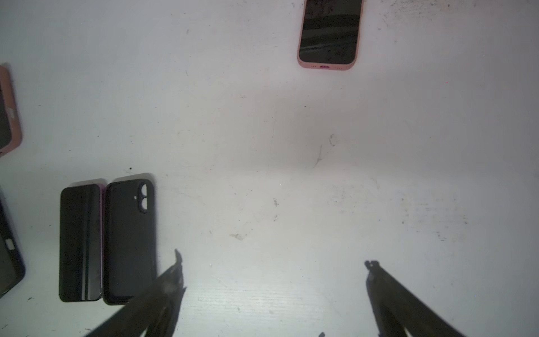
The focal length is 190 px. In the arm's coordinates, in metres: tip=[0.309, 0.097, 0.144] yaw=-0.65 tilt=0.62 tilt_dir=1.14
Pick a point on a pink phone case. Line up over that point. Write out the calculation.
Pink phone case: at (307, 65)
Going straight down, the gripper lands at: (289, 229)
Error right in the picture: about 0.025 m
Error up in the picture: about 0.196 m
Picture right, in the arm's axes = (cos(yaw), sin(yaw)) = (cos(-0.65), sin(-0.65)) = (0.796, -0.605)
Picture up, in the arm's axes = (-sin(yaw), cos(yaw)) = (0.605, 0.796)
Move = error right * picture right + error up * picture up = 0.025 * (0.796, -0.605) + 0.196 * (0.605, 0.796) = (0.138, 0.141) m
Goal = tip + move = (0.309, 0.097) + (0.138, 0.141) = (0.447, 0.238) m
Length of the move = sqrt(0.138^2 + 0.141^2) = 0.197 m
Lined up before moving (within 0.02 m)? 0.197 >= 0.02, so no
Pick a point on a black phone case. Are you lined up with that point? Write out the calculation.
Black phone case: at (130, 273)
Going straight down, the gripper lands at: (289, 229)
Error right in the picture: about -0.212 m
Error up in the picture: about -0.061 m
Picture right, in the arm's axes = (cos(yaw), sin(yaw)) = (cos(-0.65), sin(-0.65)) = (0.796, -0.605)
Picture up, in the arm's axes = (-sin(yaw), cos(yaw)) = (0.605, 0.796)
Move = error right * picture right + error up * picture up = -0.212 * (0.796, -0.605) + (-0.061) * (0.605, 0.796) = (-0.206, 0.080) m
Goal = tip + move = (0.309, 0.097) + (-0.206, 0.080) = (0.103, 0.177) m
Length of the move = sqrt((-0.206)^2 + 0.080^2) = 0.221 m
Lined up (within 0.02 m)? 0.221 >= 0.02, so no
